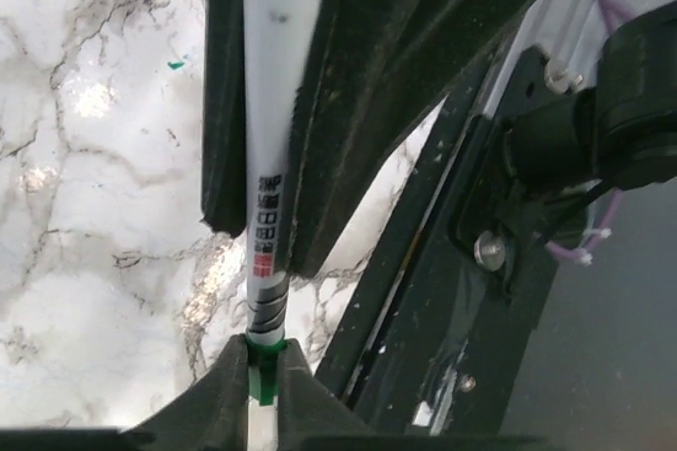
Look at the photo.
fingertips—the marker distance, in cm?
10.3

